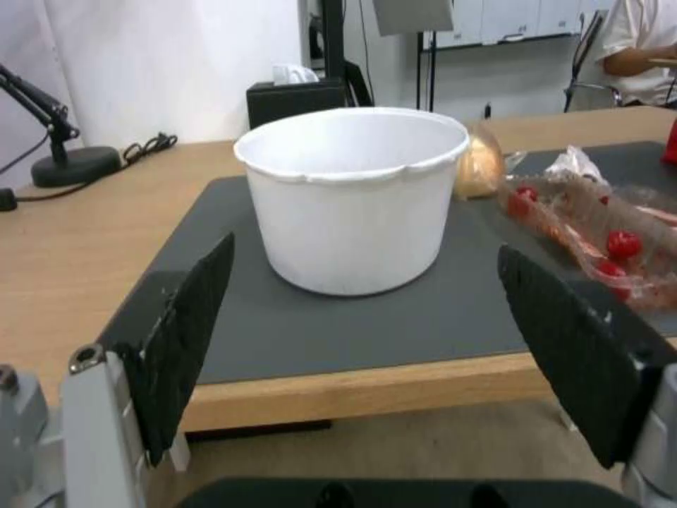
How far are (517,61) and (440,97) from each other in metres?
0.693

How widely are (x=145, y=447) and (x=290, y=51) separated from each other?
78.6 cm

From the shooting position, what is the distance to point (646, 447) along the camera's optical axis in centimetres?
7.5

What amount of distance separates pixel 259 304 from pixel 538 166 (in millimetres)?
469

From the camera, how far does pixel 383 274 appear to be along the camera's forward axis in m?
0.306

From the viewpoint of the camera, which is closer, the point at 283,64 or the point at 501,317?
the point at 501,317

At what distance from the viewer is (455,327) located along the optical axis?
0.280m

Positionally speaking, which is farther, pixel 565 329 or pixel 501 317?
pixel 501 317

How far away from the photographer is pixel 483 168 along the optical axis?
449mm

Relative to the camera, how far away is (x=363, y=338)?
27.9 centimetres

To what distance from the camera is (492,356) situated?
25.8 centimetres

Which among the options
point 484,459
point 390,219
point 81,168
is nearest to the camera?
point 390,219

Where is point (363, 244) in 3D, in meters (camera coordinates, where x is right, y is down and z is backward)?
(0.020, -0.006, -0.285)

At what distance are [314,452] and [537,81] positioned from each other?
3140mm

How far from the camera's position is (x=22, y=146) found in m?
0.747

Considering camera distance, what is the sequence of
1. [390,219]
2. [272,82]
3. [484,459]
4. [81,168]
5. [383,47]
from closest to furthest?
1. [390,219]
2. [81,168]
3. [272,82]
4. [484,459]
5. [383,47]

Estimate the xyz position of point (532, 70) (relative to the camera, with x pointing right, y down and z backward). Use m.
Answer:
(1.697, -1.211, -3.030)

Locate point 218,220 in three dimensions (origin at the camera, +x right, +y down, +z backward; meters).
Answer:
(-0.162, -0.034, -0.460)

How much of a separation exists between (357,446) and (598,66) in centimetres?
200.5

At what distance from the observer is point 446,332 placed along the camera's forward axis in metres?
0.277

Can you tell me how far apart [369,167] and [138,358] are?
0.394m

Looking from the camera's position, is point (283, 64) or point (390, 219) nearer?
point (390, 219)

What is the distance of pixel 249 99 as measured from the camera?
682 millimetres
